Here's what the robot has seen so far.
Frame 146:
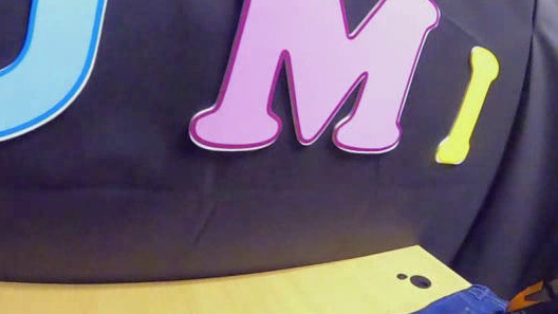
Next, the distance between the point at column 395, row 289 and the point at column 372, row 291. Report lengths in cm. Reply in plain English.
They're about 4.2 cm apart.

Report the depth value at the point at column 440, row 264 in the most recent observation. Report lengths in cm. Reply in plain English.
51.1 cm or so.

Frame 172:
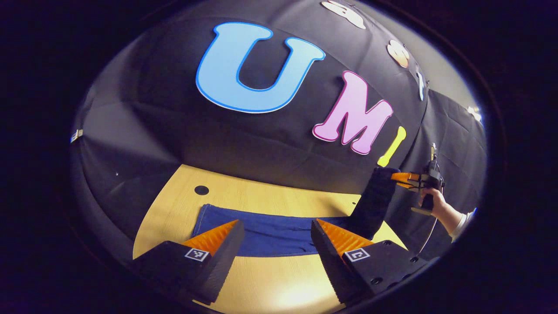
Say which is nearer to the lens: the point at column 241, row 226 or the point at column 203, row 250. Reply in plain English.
The point at column 203, row 250, by the look of it.

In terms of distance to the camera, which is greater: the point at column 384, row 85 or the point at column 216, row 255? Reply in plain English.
I think the point at column 384, row 85.

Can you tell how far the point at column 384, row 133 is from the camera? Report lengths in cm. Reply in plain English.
About 42.3 cm.

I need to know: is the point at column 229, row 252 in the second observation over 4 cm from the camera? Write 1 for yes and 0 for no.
1

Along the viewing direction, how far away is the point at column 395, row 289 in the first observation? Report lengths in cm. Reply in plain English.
Roughly 42.4 cm from the viewpoint.

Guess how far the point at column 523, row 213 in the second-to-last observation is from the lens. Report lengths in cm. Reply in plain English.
Its depth is about 58.7 cm.

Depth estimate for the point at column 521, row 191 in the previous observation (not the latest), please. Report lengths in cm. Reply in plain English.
About 57.5 cm.

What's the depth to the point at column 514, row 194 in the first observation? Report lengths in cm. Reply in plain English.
Looks like 58.1 cm.

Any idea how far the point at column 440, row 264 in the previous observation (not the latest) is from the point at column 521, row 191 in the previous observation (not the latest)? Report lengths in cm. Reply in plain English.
Looks like 27.4 cm.

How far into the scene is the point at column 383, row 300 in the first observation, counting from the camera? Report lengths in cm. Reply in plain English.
39.2 cm, roughly.

